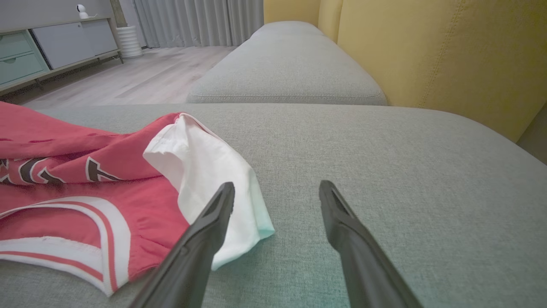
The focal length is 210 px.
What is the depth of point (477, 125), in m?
0.33
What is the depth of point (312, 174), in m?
0.21
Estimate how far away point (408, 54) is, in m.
0.49
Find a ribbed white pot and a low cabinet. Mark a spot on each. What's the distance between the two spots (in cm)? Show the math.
Ribbed white pot: at (127, 42), depth ≈ 262.8 cm
Low cabinet: at (55, 47), depth ≈ 171.2 cm
Offset across the image ≈ 58.1 cm
Depth offset = 262.8 − 171.2 = 91.6 cm
Total distance = √(offset across the image² + depth offset²) = √(58.1² + 91.6²) = 108.5 cm
